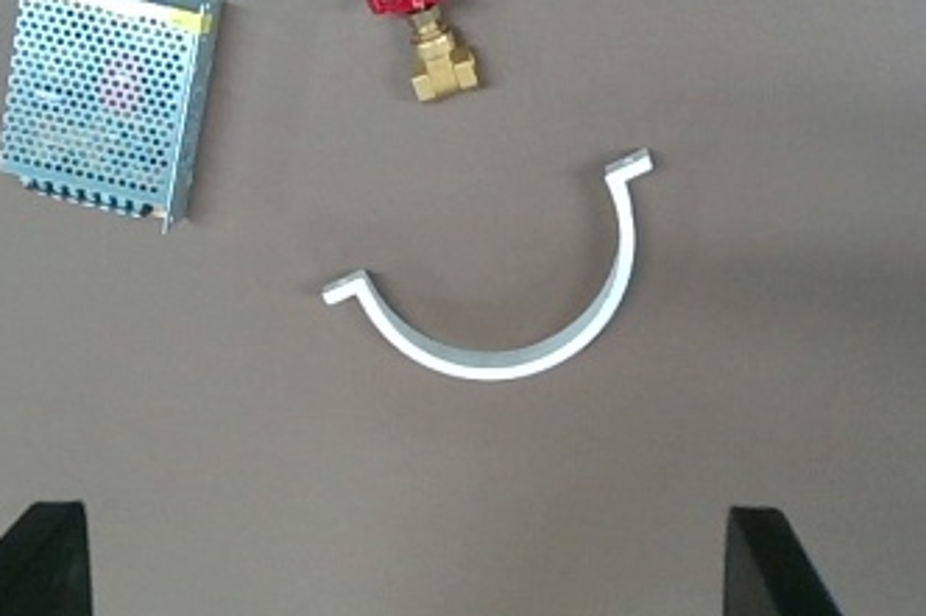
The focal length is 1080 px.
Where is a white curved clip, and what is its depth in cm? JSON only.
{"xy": [481, 366], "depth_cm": 61.8}
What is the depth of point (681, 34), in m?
0.59
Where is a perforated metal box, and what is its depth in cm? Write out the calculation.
Pixel: (110, 73)
Edge pixels: (8, 78), (203, 113)
Size in pixels = √((203 − 8)² + (113 − 78)²) = 198 px
True size ≈ 10.8 cm
Distance = focal length × true size / size in pixels = 1080 × 10.8 / 198 = 58.9 cm
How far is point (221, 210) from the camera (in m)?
0.63
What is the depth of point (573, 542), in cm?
65.5
